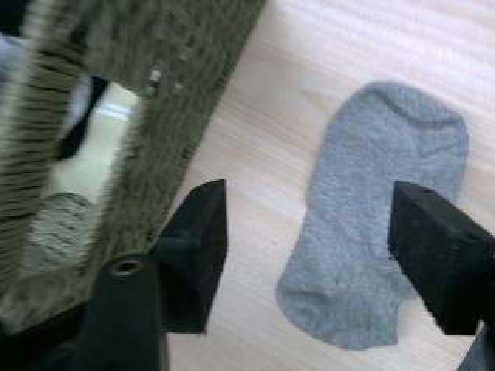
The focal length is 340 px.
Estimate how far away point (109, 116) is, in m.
0.19
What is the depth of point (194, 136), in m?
0.19
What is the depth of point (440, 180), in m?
0.18
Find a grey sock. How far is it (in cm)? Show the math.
Pixel: (395, 139)
Endpoints: (331, 344), (415, 92)
Apparent size = √((415 - 331)² + (344 - 92)²) = 266 px
Real size ≈ 15.0 cm
Depth = focal length × real size / apparent size = 340 × 15.0 / 266 = 19.2 cm
